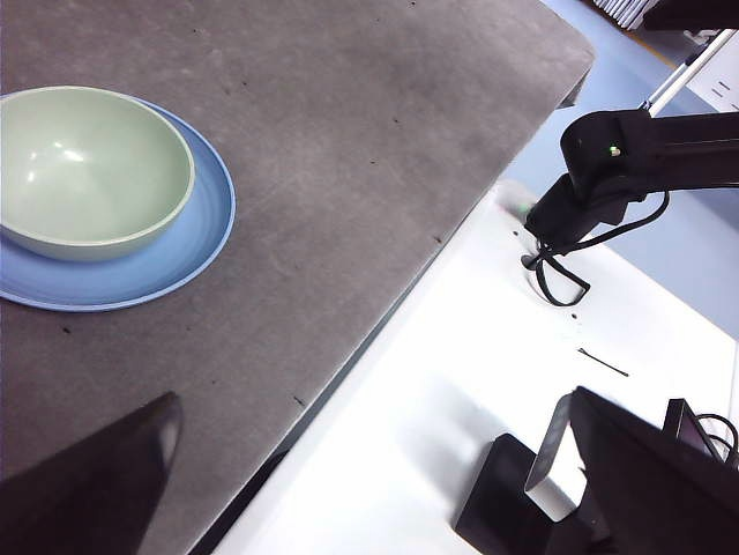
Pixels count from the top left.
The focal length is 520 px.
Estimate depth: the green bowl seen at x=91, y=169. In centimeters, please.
It's about 40.5 cm away.
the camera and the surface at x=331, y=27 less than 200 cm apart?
Yep.
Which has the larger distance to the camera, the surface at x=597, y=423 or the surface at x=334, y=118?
The surface at x=334, y=118 lies farther out.
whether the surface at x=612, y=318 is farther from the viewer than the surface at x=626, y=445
Yep.
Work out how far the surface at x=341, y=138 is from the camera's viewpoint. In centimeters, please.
53.7 cm or so.
